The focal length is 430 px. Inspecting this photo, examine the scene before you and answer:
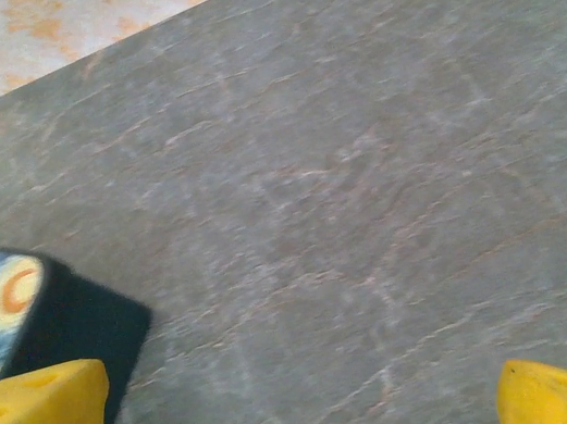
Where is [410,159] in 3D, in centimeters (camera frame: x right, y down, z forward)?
(7.0, -2.9, 23.2)

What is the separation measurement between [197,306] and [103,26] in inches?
12.73

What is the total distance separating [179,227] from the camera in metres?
0.27

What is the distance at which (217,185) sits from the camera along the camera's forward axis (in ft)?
0.90

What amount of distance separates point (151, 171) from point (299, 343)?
0.17 m

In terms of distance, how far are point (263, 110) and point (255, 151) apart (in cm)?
3.4

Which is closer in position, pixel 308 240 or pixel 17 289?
pixel 17 289

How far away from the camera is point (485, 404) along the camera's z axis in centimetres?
16.6

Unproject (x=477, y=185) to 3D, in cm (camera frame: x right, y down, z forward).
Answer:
(9.8, -1.3, 21.1)

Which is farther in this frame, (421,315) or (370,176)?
(370,176)

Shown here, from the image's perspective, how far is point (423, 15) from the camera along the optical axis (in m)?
0.28

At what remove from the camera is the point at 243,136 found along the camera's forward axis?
286 millimetres

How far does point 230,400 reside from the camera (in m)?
0.21

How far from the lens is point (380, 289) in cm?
20.4

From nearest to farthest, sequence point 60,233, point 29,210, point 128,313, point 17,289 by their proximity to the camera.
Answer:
point 17,289, point 128,313, point 60,233, point 29,210

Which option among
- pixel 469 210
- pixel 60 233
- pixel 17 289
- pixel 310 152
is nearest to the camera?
pixel 17 289

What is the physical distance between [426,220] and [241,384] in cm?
12.3

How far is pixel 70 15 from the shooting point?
0.41 metres

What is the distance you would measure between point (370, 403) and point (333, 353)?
1.08 inches

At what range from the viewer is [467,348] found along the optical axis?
0.18 m

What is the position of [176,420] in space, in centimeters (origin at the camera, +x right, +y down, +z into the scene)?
(-5.3, 10.4, 21.1)

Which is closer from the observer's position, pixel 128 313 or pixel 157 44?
pixel 128 313

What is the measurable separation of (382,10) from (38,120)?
309 millimetres
